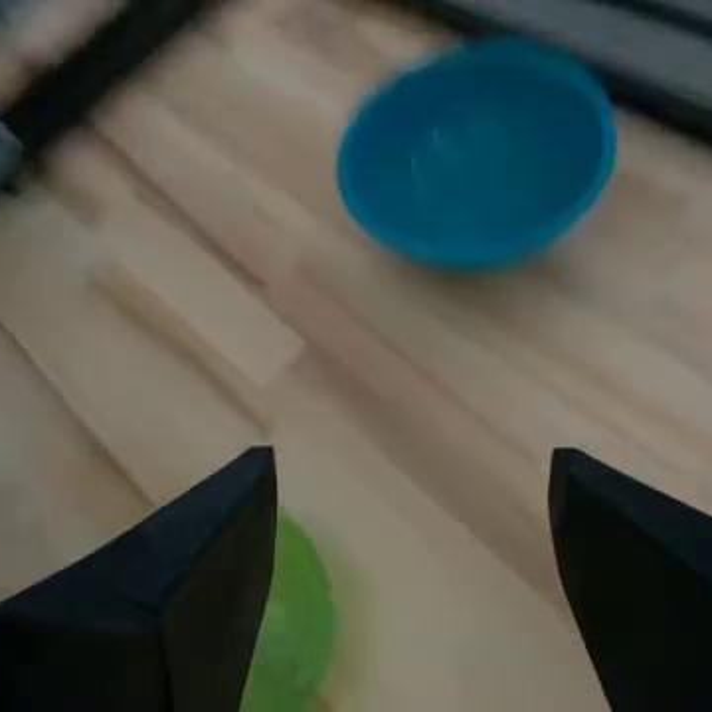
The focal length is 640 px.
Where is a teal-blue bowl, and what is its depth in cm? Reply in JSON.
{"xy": [477, 147], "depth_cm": 39.9}
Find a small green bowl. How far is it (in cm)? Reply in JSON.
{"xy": [291, 614], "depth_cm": 33.0}
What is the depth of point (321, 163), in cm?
46.0
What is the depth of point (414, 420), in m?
0.363
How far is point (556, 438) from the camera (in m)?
0.340
